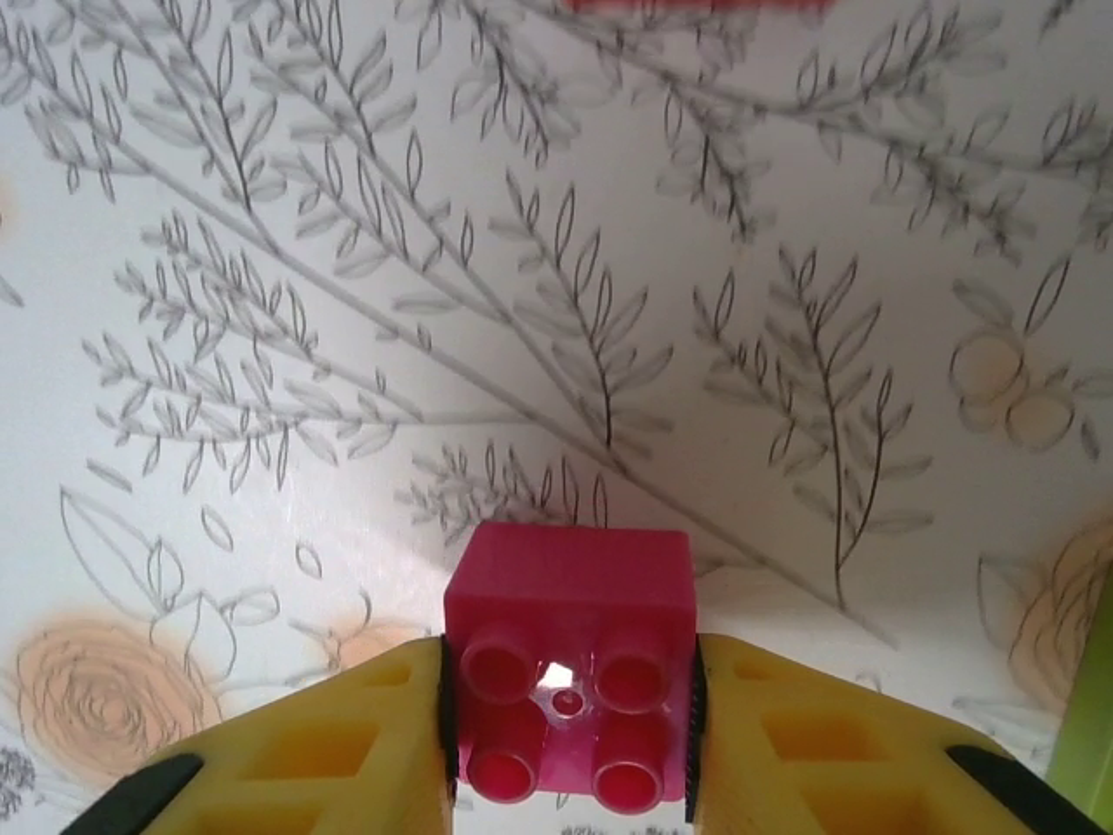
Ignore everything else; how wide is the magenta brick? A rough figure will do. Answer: 30 mm
